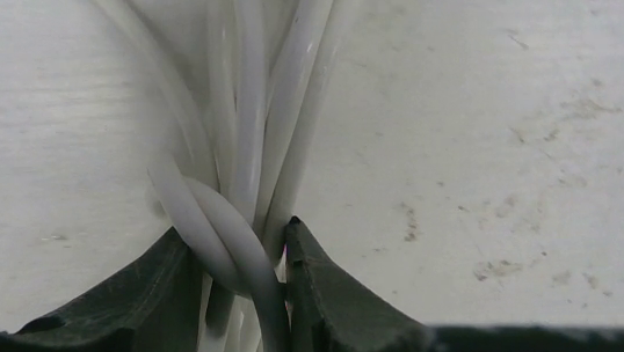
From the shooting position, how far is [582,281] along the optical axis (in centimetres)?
23.9

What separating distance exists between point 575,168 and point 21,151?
20.1cm

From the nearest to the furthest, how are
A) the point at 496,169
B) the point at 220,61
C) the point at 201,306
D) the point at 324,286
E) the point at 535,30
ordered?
the point at 324,286 < the point at 201,306 < the point at 220,61 < the point at 535,30 < the point at 496,169

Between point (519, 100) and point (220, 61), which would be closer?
point (220, 61)

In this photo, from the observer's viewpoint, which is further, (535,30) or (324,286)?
(535,30)

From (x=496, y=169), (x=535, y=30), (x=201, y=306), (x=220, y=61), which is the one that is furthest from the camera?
(x=496, y=169)

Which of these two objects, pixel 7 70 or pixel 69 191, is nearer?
pixel 7 70

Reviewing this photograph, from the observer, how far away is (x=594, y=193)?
0.700 feet

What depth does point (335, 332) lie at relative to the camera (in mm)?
68

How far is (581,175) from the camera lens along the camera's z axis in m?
0.207

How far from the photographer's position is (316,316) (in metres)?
0.079

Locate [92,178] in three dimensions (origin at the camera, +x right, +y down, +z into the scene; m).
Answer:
(-0.074, 0.001, 0.162)

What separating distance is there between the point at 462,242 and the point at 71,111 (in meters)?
0.157

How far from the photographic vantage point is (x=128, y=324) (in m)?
0.070

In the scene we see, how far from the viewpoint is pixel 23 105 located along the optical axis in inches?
5.70

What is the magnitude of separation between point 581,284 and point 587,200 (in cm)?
4.8

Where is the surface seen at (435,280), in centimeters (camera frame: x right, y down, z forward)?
(5.2, 4.4, 22.0)

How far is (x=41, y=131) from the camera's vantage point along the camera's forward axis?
0.150 m

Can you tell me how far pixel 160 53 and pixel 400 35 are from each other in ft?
0.245

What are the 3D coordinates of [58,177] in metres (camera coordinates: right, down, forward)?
(-0.084, 0.001, 0.159)

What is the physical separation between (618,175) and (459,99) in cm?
8.3

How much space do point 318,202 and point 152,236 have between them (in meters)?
0.062

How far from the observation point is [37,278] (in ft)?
0.580
